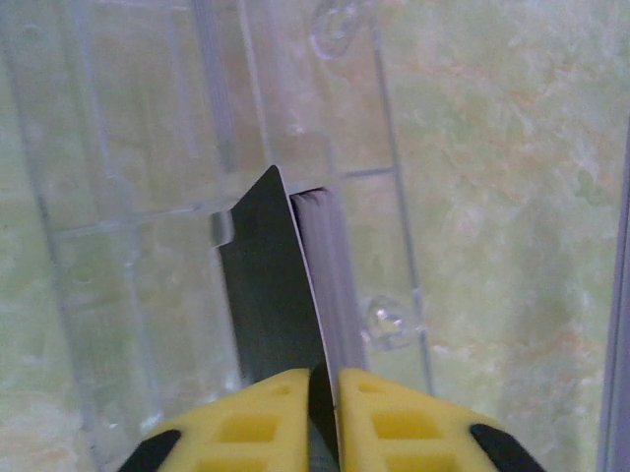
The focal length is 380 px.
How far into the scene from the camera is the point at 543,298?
0.304 meters

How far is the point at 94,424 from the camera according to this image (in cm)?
15.9

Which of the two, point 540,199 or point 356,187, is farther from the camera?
point 540,199

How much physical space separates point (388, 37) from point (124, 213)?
185 millimetres

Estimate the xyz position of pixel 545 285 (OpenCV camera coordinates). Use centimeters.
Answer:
(18.3, 3.9, 30.6)

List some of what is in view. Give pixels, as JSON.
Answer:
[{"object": "dark credit card", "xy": [271, 295]}, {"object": "clear plastic stand", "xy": [128, 196]}]

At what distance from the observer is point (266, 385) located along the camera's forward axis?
3.17 inches

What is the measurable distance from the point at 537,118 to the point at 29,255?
346mm

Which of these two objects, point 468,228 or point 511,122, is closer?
point 468,228

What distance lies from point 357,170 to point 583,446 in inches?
12.46

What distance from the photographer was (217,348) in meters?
0.183

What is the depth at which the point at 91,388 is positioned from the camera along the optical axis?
15.9 centimetres

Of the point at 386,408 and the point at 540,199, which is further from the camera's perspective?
the point at 540,199

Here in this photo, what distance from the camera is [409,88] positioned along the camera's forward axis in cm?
24.3

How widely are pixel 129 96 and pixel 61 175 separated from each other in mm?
44

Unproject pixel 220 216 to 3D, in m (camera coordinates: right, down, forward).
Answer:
(-0.047, -0.010, 0.186)

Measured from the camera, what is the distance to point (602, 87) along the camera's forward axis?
0.353 metres

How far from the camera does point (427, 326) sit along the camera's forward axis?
0.808 ft
